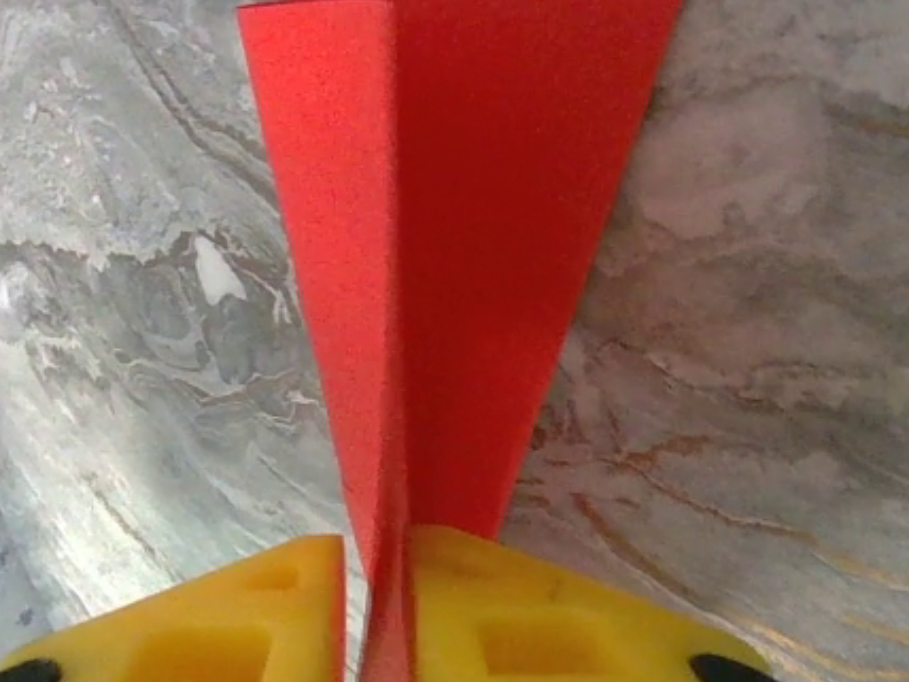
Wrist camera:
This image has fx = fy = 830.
Would the gripper still be short of the folded paper near <470, 213> after advancing 2 cm in the direction it points? Yes
Side of the folded paper near <470, 213> with respect to the end effector: left or right? Tell me briefly. It's right for the folded paper near <470, 213>.
Homework: in the wrist camera image, how far above or below the gripper axis is the folded paper near <470, 213>? Tell me briefly. 3.0 cm up.
